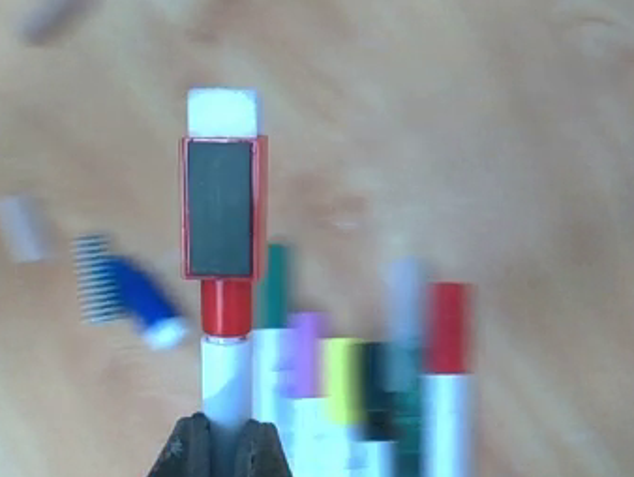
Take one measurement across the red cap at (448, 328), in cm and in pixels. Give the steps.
Physical span ≈ 3.0 cm
Edges: (448, 282), (448, 372)
Apparent span = 372 − 282 = 90 px
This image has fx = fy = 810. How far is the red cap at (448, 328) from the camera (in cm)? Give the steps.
Distance from the camera = focal length × physical span / apparent span = 810 × 3.0 / 90 = 27.0 cm
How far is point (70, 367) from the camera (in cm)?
33.4
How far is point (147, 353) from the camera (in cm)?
31.9
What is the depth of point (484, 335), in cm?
26.9
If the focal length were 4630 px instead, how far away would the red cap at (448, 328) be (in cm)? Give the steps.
Distance from the camera = focal length × physical span / apparent span = 4630 × 3.0 / 90 = 154.3 cm
